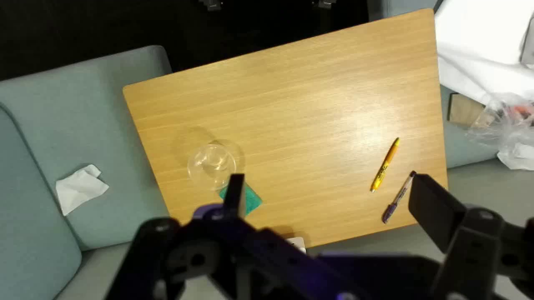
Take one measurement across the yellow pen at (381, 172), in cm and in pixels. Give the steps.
Actual size ~ 13.6 cm
Opposite edges: (372, 192), (399, 138)
Apparent size = sqrt((399 - 372)**2 + (192 - 138)**2) = 60 px
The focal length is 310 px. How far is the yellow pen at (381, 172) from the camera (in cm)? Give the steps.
Distance = focal length * actual size / apparent size = 310 * 13.6 / 60 = 70.3 cm
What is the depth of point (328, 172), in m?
0.699
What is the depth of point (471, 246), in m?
0.091
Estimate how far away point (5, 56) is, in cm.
133.9
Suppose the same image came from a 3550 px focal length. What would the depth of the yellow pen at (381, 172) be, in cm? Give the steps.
Distance = focal length * actual size / apparent size = 3550 * 13.6 / 60 = 804.7 cm
